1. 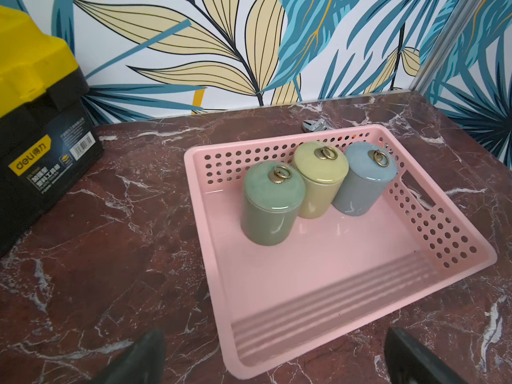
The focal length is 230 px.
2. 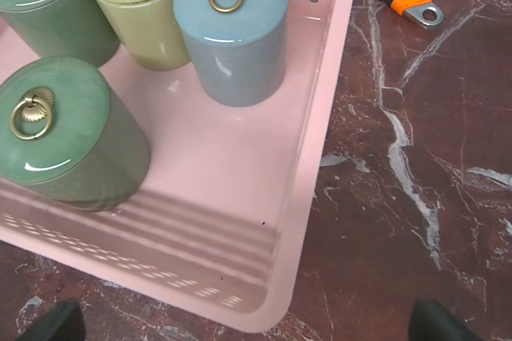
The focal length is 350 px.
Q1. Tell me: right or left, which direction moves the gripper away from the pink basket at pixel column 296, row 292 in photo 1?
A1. left

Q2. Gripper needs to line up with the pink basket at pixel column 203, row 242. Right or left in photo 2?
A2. left

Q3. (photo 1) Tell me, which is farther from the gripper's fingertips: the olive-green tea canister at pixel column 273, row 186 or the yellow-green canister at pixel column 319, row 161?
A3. the yellow-green canister

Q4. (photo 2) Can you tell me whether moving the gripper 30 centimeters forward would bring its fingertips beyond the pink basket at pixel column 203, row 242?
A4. yes

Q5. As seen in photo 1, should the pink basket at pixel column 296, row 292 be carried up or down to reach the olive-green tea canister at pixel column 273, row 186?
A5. up

